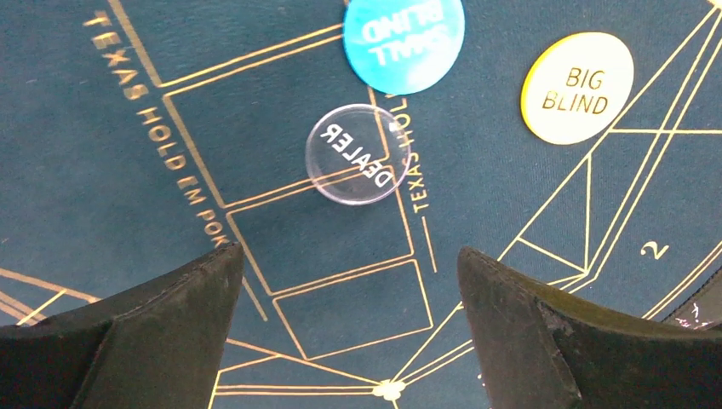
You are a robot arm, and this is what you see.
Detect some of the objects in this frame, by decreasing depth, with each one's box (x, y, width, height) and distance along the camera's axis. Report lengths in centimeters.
1. yellow white round button: [521, 32, 113, 113]; 16.7 cm
2. blue round button: [343, 0, 122, 95]; 15.4 cm

